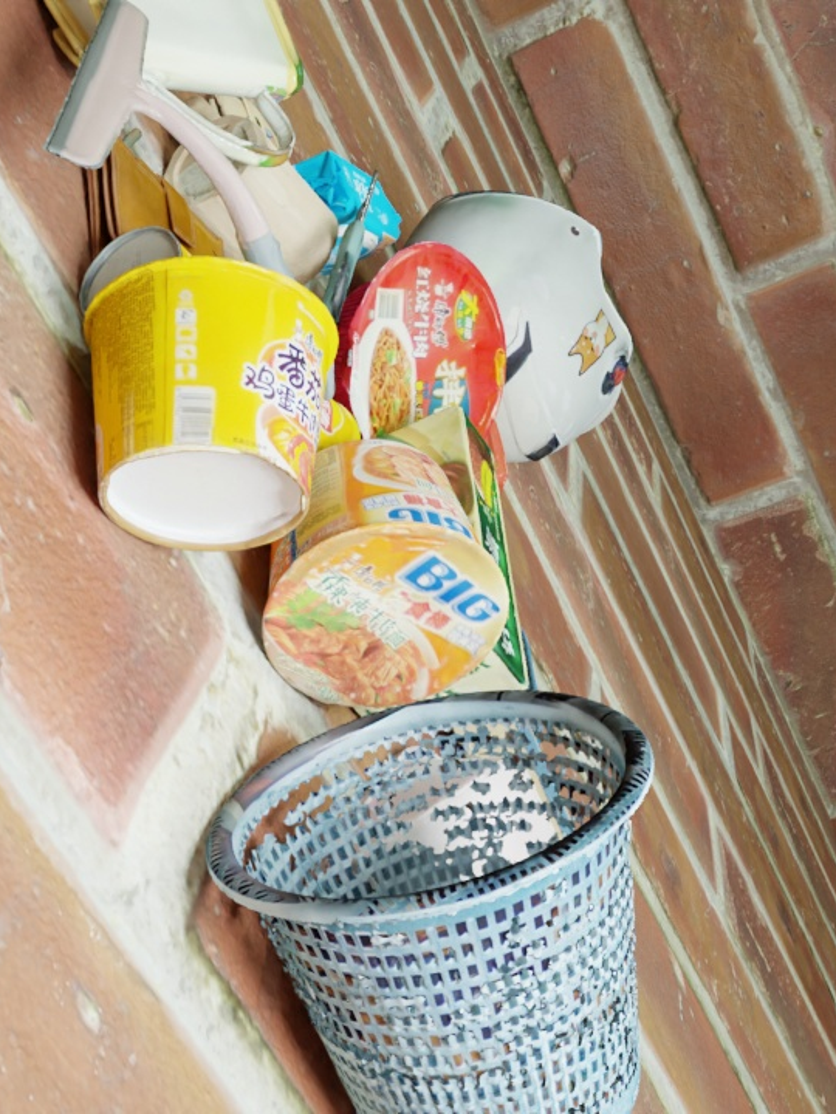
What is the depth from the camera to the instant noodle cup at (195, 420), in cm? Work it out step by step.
Edge pixels: (210, 256), (210, 550)
Real size parallel to the image plane ~ 15.7 cm
Size in the image = 550 - 256 = 294 px
Focal length ~ 1420 px
Depth = focal length * real size / size in the image = 1420 * 15.7 / 294 = 75.8 cm
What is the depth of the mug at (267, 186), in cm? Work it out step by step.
Edge pixels: (190, 97), (317, 274)
Real size parallel to the image plane ~ 15.7 cm
Size in the image = sqrt((317 - 190)**2 + (274 - 97)**2) = 218 px
Depth = focal length * real size / size in the image = 1420 * 15.7 / 218 = 102.3 cm
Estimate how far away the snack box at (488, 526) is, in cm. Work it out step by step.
Edge pixels: (433, 412), (500, 690)
Real size parallel to the image plane ~ 20.6 cm
Size in the image = sqrt((500 - 433)**2 + (690 - 412)**2) = 286 px
Depth = focal length * real size / size in the image = 1420 * 20.6 / 286 = 102.3 cm
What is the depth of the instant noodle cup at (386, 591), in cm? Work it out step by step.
Edge pixels: (381, 439), (381, 710)
Real size parallel to the image plane ~ 17.1 cm
Size in the image = 710 - 439 = 271 px
Depth = focal length * real size / size in the image = 1420 * 17.1 / 271 = 89.6 cm
